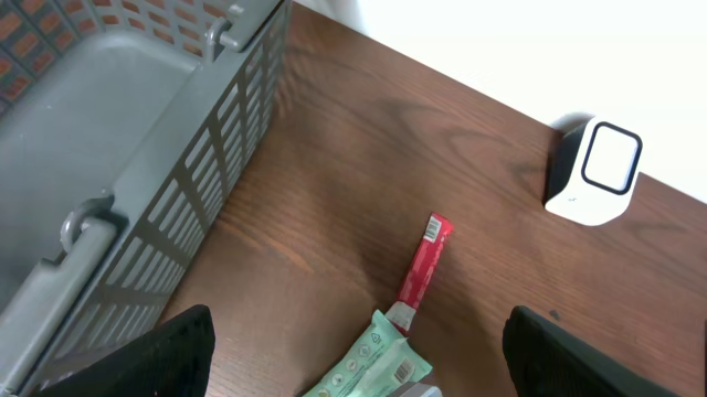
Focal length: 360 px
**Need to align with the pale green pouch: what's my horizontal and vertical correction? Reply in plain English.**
To face the pale green pouch head-on, the hand should translate 3 centimeters right and 24 centimeters down.

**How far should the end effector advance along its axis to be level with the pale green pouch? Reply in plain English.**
The along-axis distance from the fingertips to the pale green pouch works out to 19 centimeters.

